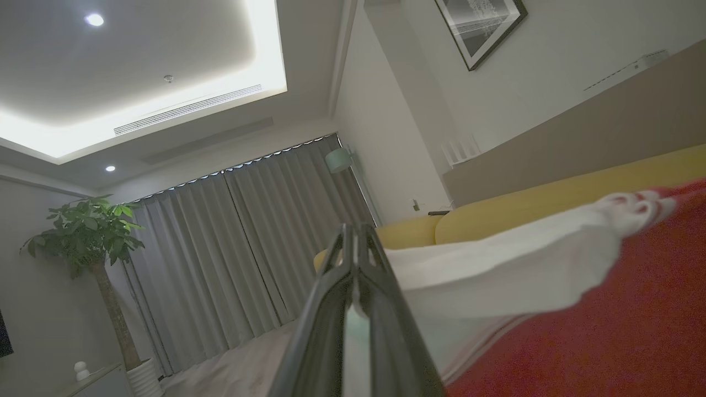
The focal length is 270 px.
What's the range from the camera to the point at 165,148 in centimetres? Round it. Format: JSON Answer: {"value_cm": 281}
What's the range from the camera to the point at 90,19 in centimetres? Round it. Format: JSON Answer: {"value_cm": 140}
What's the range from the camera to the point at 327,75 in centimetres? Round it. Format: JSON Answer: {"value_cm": 274}
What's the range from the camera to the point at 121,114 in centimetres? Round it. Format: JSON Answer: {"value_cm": 218}
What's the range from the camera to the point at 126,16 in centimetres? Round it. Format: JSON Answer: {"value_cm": 148}
